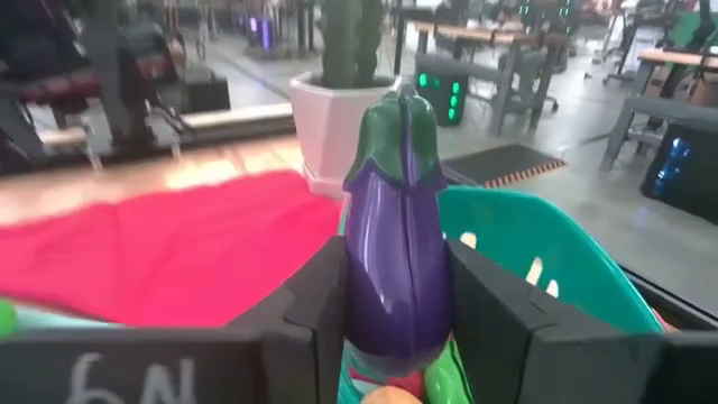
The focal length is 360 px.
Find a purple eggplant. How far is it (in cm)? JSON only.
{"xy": [395, 235], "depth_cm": 9.4}
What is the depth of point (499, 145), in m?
3.254
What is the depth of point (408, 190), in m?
0.096
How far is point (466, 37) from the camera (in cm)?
369.8
